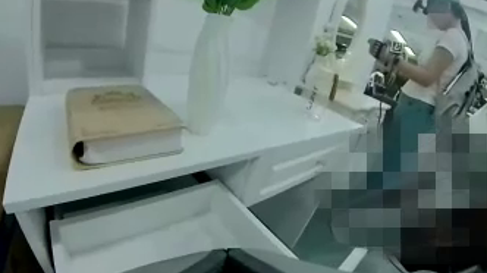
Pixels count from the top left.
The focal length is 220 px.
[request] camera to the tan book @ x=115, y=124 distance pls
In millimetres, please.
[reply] 288 mm
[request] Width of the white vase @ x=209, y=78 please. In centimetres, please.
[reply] 6.3 cm
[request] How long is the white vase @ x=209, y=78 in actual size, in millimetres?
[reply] 205 mm
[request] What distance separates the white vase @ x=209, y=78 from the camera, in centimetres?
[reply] 35.2 cm
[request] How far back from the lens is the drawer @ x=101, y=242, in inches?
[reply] 14.2 in
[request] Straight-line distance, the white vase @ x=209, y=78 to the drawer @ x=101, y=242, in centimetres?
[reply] 35.2 cm
